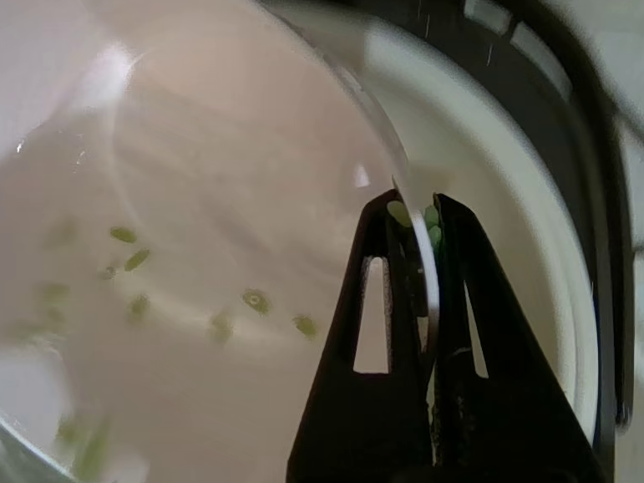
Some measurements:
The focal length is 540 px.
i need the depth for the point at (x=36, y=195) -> Estimated at 17.3 centimetres.
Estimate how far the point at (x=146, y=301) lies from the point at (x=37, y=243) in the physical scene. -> Estimated: 3.7 centimetres.
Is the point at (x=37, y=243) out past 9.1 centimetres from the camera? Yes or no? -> yes
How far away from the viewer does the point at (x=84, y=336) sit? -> I'd estimate 18.2 centimetres.
